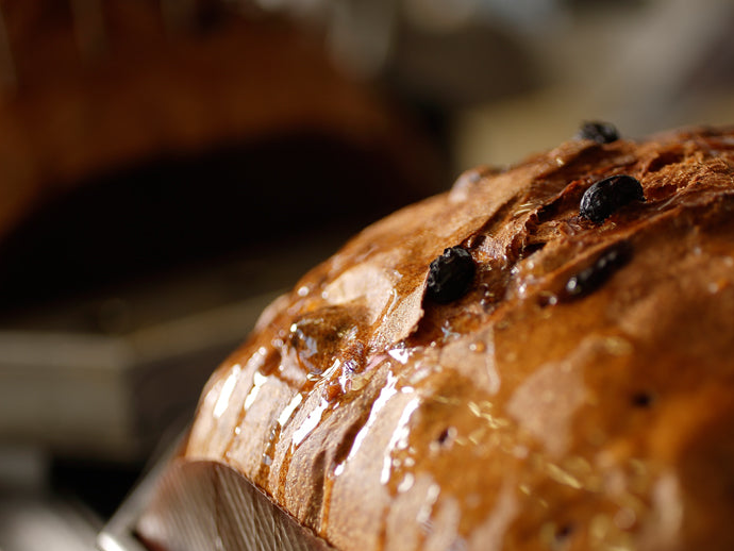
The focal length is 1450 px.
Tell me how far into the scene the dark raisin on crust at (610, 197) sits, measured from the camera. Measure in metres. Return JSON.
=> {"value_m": 0.213}
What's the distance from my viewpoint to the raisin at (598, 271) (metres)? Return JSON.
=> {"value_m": 0.201}
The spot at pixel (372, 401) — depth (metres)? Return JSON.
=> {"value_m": 0.213}
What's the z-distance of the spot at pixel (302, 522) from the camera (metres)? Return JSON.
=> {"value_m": 0.214}
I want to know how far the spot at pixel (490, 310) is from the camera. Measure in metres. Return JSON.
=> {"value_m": 0.209}
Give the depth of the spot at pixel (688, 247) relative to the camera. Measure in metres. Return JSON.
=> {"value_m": 0.201}
